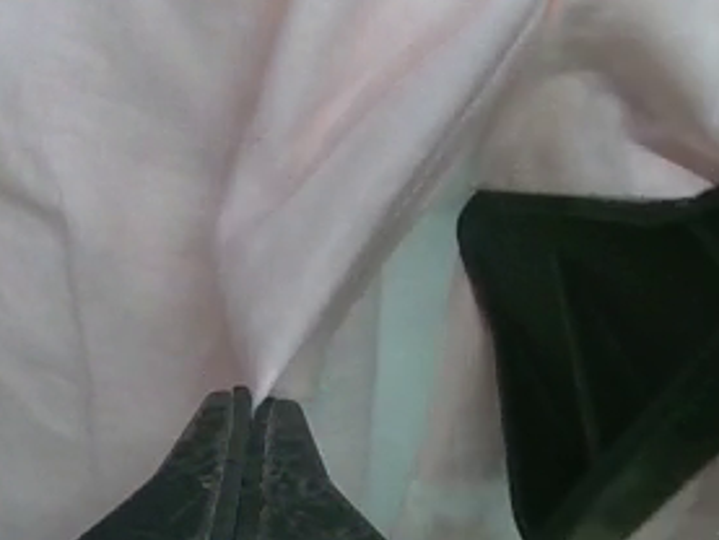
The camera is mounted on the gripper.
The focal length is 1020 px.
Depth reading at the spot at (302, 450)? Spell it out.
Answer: twelve centimetres
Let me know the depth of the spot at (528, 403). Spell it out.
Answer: nineteen centimetres
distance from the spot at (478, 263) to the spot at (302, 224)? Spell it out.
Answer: five centimetres
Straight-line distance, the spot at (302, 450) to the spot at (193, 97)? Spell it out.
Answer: eight centimetres
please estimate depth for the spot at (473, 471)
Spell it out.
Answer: twenty centimetres
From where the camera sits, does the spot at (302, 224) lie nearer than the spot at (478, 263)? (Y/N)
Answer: Y
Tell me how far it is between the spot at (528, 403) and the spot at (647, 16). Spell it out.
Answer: seven centimetres
